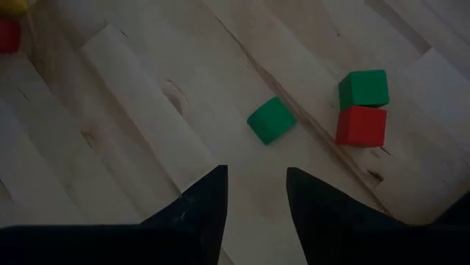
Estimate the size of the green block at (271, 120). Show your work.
True size ≈ 3.6 cm
Edge pixels: (256, 133), (287, 108)
Size in pixels = √((287 − 256)² + (133 − 108)²) = 40 px
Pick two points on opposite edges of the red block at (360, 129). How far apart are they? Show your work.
True size ≈ 3.2 cm
Edge pixels: (359, 145), (363, 107)
Size in pixels = √((363 − 359)² + (145 − 107)²) = 38 px
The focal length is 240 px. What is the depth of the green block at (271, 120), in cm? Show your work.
Distance from the camera = focal length × true size ÷ size in pixels = 240 × 3.6 ÷ 40 = 21.6 cm
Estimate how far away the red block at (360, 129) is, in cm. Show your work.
Distance from the camera = focal length × true size ÷ size in pixels = 240 × 3.2 ÷ 38 = 20.2 cm
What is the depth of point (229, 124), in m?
0.24
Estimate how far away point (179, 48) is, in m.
0.25
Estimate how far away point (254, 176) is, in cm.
22.8
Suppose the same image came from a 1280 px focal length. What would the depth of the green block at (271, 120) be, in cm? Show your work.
Distance from the camera = focal length × true size ÷ size in pixels = 1280 × 3.6 ÷ 40 = 115.2 cm
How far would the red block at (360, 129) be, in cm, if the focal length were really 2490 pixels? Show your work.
Distance from the camera = focal length × true size ÷ size in pixels = 2490 × 3.2 ÷ 38 = 209.7 cm
